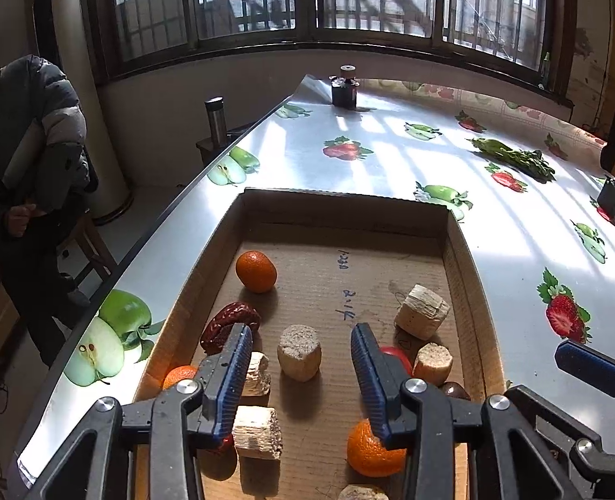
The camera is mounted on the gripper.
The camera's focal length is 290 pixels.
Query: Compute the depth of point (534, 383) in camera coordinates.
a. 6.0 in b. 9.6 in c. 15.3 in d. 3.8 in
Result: a
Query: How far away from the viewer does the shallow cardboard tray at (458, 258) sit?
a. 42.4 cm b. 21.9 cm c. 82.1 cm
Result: b
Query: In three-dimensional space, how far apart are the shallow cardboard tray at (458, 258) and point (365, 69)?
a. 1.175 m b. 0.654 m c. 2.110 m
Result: a
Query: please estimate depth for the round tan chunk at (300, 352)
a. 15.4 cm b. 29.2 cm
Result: a
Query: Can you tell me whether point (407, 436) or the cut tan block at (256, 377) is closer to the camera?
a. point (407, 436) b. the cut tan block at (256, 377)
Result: a
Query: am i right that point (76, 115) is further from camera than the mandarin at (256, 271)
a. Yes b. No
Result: a
